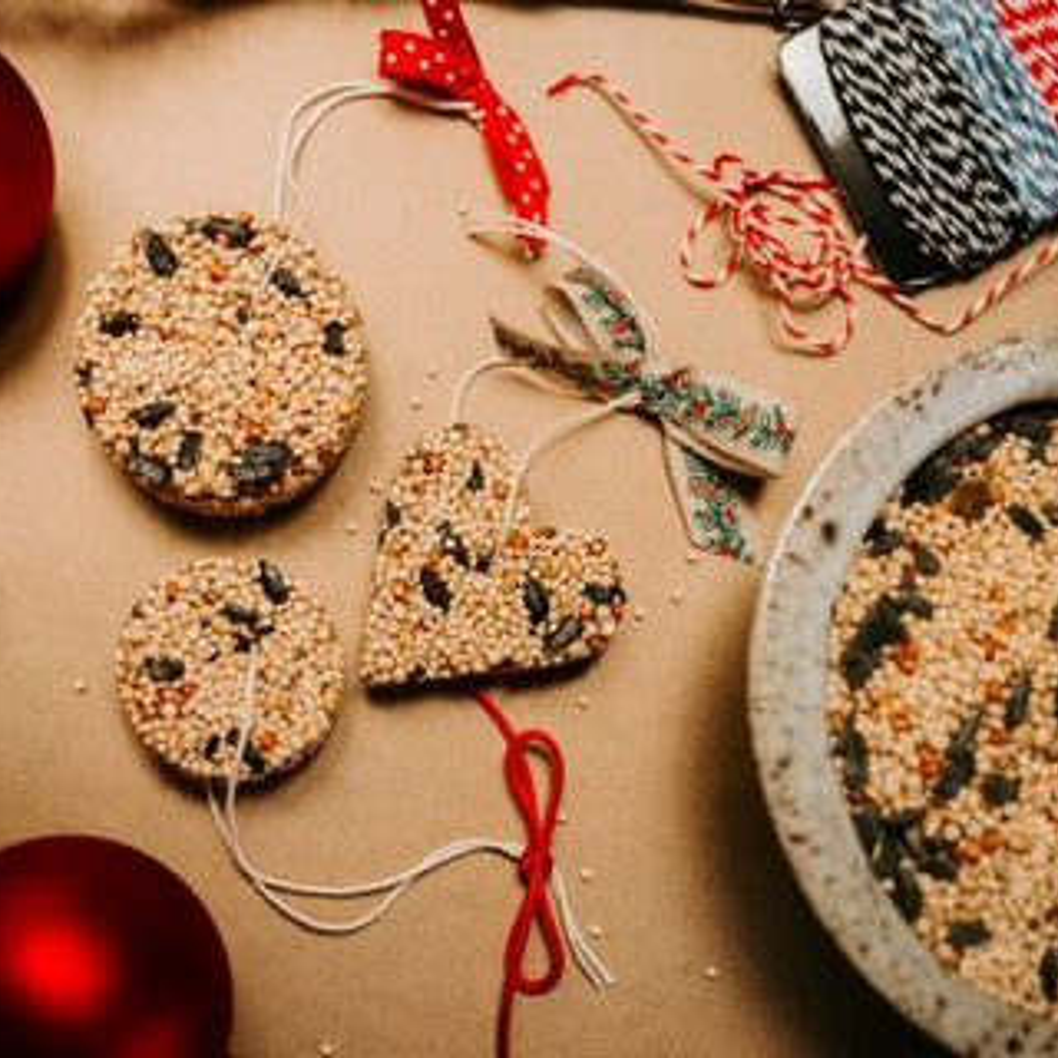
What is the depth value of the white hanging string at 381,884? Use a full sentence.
The white hanging string at 381,884 has a depth from the camera of 49.2 cm.
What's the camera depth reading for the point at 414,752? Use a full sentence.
From the lens, the point at 414,752 is about 49.8 cm away.
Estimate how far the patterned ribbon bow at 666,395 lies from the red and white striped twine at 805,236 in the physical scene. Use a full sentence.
The actual distance between the red and white striped twine at 805,236 and the patterned ribbon bow at 666,395 is close to 6.0 cm.
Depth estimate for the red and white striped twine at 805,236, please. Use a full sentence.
Looking through the camera, the red and white striped twine at 805,236 is about 52.2 cm away.
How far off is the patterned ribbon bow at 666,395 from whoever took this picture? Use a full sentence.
Along the camera's viewing axis, the patterned ribbon bow at 666,395 is 50.3 cm out.
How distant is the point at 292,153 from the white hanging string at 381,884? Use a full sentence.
The distance from the white hanging string at 381,884 to the point at 292,153 is 18.5 cm.
